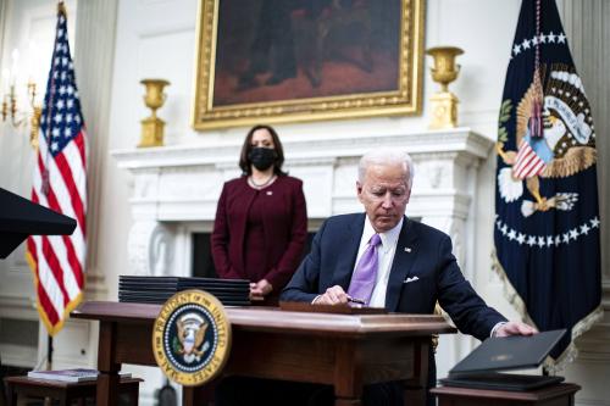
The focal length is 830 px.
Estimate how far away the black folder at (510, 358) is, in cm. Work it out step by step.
Edge pixels: (439, 382), (566, 331)
Real size ~ 36.9 cm
Apparent size = sqrt((566 - 439)**2 + (382 - 331)**2) = 137 px
Distance from the camera = focal length * real size / apparent size = 830 * 36.9 / 137 = 223.6 cm
